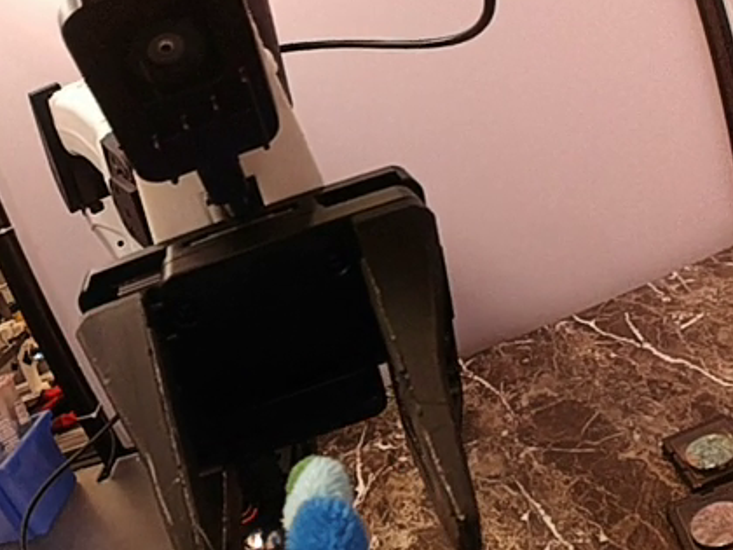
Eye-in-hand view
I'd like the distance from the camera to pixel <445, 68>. 681 mm
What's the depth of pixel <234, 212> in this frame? 164 mm
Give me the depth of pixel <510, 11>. 669 mm
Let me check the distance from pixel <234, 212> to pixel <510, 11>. 626 mm
